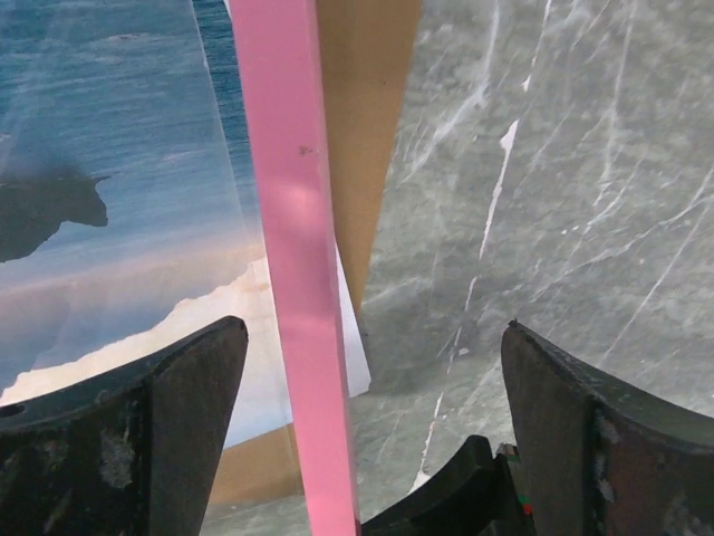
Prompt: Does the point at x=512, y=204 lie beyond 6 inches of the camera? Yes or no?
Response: Yes

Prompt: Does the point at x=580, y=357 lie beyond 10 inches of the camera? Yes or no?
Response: Yes

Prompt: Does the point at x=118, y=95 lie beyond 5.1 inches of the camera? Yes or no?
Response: Yes

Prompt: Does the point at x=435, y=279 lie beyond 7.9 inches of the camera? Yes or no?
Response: Yes

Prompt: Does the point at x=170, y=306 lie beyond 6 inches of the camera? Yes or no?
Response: Yes

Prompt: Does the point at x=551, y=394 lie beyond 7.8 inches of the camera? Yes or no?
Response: No

